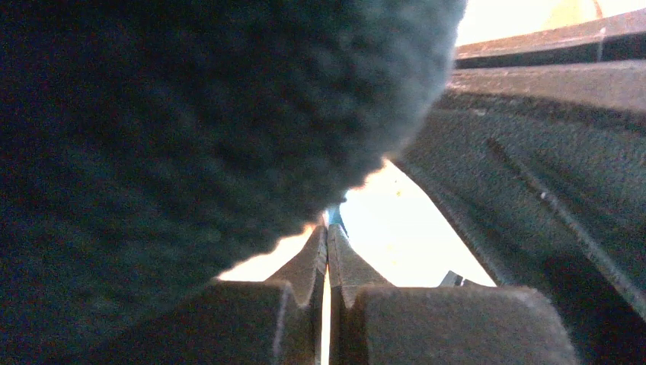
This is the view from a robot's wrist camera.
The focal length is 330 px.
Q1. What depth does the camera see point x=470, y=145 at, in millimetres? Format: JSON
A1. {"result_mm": 63}

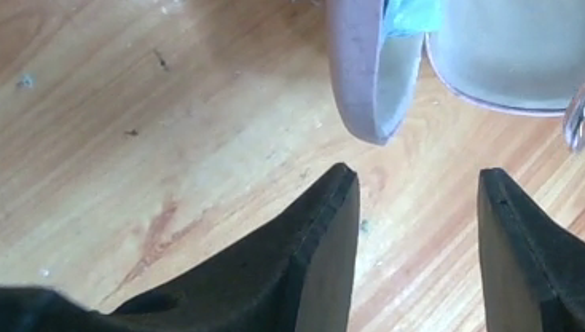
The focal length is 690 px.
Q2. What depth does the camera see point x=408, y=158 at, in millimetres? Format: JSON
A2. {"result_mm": 221}

